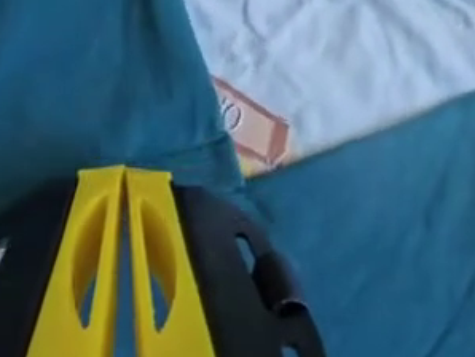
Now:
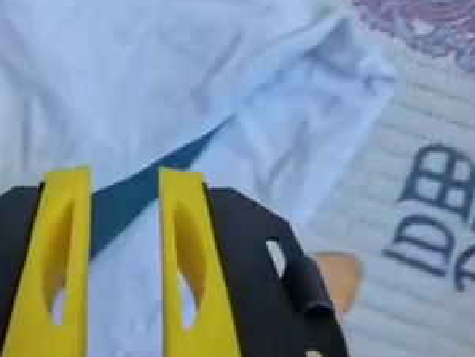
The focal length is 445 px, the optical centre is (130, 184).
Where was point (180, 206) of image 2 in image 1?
moved
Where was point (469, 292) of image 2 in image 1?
out of view
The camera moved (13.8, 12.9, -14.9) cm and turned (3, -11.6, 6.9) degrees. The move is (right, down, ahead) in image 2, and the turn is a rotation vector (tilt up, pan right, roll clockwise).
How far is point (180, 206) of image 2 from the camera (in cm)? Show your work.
In image 1: it moved, so can't triangulate
Depth by eye ≈ 10.3 cm
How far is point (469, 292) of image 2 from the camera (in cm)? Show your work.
In image 1: out of view, so can't triangulate
Depth by eye ≈ 16.7 cm
